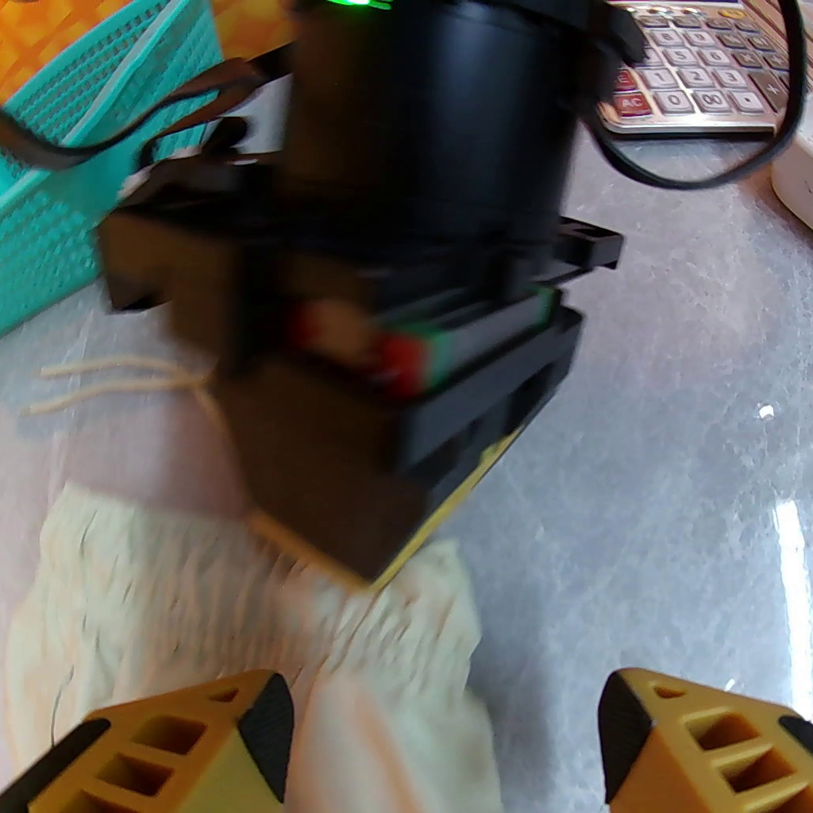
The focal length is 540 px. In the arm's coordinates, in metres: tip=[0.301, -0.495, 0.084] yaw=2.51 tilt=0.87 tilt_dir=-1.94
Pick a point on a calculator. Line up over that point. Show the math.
Calculator: pixel (714, 75)
Going straight down, the gripper lands at: (470, 645)
Error right in the picture ≈ 0.134 m
Error up in the picture ≈ 0.220 m
Picture right, in the arm's axes = (cos(yaw), sin(yaw)) = (cos(2.51), sin(2.51)) = (-0.807, 0.590)
Picture up, in the arm's axes = (-sin(yaw), cos(yaw)) = (-0.590, -0.807)
Move = error right · picture right + error up · picture up = 0.134 · (-0.807, 0.590) + 0.220 · (-0.590, -0.807) = (-0.238, -0.098) m
Target = tip + move = (0.301, -0.495) + (-0.238, -0.098) = (0.063, -0.593) m
Distance to move = √((-0.238)² + (-0.098)²) = 0.257 m
Lined up before moving (within 0.02 m)? 0.257 ≥ 0.02, so no
